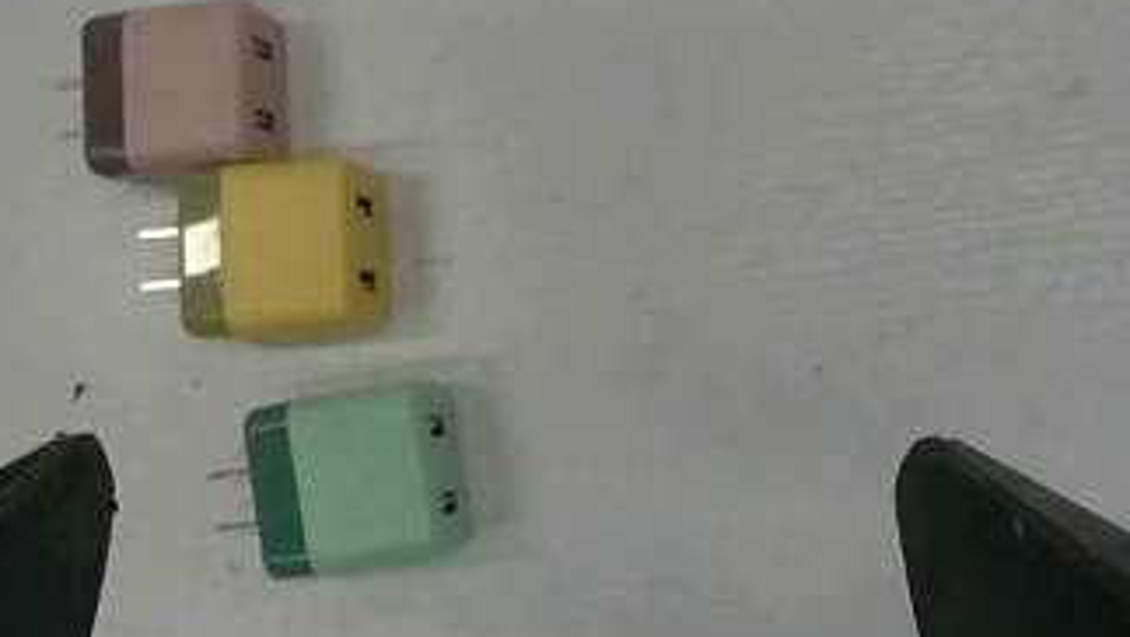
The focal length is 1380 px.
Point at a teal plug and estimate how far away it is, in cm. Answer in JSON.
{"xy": [358, 470], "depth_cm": 31.3}
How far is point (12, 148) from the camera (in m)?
0.377
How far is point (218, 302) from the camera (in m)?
0.325
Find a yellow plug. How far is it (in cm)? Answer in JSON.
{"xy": [288, 243], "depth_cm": 32.1}
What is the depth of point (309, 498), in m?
0.316
